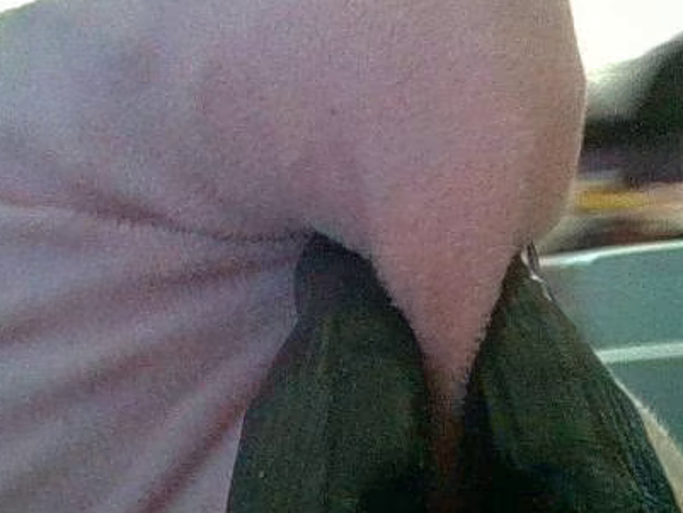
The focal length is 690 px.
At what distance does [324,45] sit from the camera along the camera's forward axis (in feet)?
0.253

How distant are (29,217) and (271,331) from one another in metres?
0.043

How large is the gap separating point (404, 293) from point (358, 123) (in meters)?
0.019

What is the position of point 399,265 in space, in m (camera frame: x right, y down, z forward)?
(0.006, 0.001, 0.070)

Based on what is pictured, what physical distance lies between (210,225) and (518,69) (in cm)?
5.1

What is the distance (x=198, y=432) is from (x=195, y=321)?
1.6cm

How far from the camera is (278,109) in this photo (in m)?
0.081

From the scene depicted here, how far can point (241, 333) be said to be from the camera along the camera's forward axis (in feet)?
0.351

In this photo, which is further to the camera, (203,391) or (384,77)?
(203,391)

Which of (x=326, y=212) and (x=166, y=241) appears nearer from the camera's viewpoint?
(x=326, y=212)

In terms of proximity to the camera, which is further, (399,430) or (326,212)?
(326,212)

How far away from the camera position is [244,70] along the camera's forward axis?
0.083 m

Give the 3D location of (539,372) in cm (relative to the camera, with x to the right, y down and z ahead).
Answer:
(1.8, 1.1, 6.4)

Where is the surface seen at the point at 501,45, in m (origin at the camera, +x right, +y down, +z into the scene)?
(0.018, -0.023, 0.074)

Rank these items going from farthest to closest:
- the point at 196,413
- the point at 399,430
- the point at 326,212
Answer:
1. the point at 196,413
2. the point at 326,212
3. the point at 399,430

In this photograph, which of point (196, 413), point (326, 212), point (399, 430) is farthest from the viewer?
point (196, 413)

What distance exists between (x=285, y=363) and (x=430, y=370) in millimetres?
14

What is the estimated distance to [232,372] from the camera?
10.6 centimetres

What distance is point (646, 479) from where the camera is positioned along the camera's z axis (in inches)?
2.34

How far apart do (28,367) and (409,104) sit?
7.1 centimetres

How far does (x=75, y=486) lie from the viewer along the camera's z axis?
0.331 ft

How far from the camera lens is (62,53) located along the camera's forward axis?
10.6 cm

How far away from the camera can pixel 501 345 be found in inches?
2.55
